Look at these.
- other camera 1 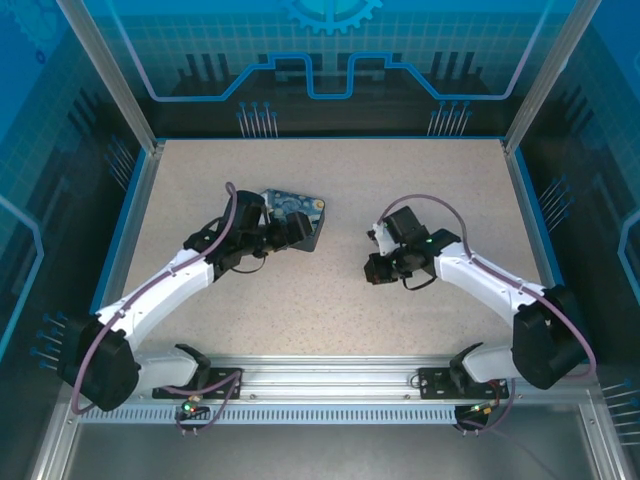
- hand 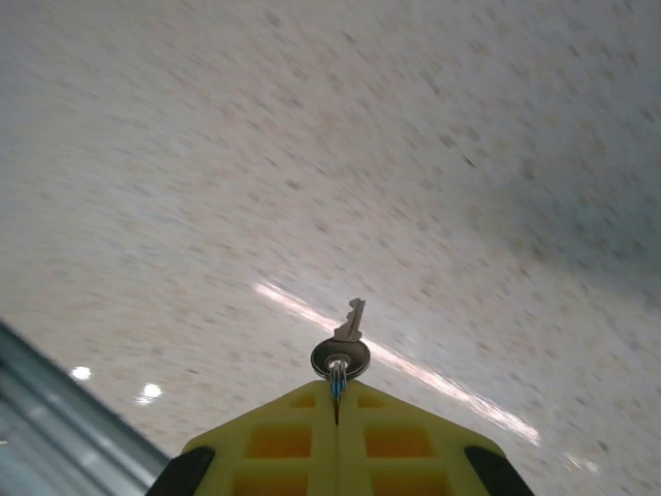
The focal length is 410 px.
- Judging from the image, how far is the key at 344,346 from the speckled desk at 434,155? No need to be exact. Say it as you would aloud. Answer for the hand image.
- nine centimetres
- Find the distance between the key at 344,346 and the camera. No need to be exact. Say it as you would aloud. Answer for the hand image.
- ten centimetres
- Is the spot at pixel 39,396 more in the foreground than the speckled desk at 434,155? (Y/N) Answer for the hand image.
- N
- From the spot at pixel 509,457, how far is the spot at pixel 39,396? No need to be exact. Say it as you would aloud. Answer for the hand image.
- thirty-three centimetres
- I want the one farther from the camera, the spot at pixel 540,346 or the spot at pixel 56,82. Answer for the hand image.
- the spot at pixel 56,82
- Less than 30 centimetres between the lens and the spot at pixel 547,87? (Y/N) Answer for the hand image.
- Y
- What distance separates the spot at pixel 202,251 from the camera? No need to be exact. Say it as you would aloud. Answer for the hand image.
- twenty-two centimetres
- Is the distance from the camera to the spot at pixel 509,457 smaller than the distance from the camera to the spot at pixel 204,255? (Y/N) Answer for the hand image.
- Y
